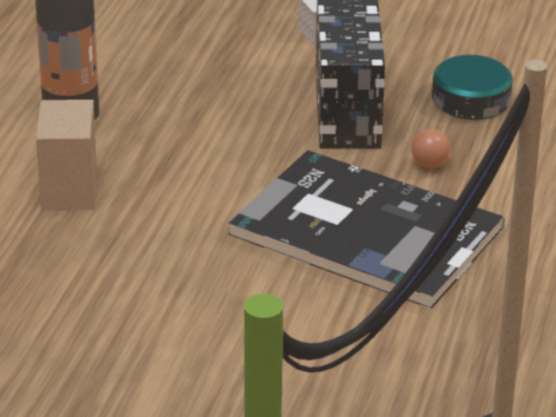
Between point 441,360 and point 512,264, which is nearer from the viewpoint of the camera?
point 512,264

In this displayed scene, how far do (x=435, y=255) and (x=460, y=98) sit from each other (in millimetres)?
614

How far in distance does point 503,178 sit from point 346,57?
201 millimetres

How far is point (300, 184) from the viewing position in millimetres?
1987

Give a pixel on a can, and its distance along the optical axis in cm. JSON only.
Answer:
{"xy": [472, 87], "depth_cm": 210.3}

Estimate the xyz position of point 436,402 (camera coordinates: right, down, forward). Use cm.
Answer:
(13.8, 16.9, 173.8)

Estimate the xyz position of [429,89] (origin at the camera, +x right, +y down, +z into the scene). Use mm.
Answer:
(164, -129, 2165)

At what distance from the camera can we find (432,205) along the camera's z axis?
195.9 cm

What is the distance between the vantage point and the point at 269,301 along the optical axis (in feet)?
4.785

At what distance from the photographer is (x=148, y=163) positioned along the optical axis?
2.041m

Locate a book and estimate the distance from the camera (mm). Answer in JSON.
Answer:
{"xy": [360, 225], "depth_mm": 1930}

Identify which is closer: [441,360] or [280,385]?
[280,385]

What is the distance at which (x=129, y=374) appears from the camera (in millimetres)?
1765

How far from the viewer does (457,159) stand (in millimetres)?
2053

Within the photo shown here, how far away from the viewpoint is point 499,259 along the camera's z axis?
6.272 feet

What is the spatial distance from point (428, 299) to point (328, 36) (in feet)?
1.133

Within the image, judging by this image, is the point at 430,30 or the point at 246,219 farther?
the point at 430,30

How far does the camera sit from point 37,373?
1.765 meters

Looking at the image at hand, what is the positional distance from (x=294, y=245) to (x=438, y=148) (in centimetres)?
20.8
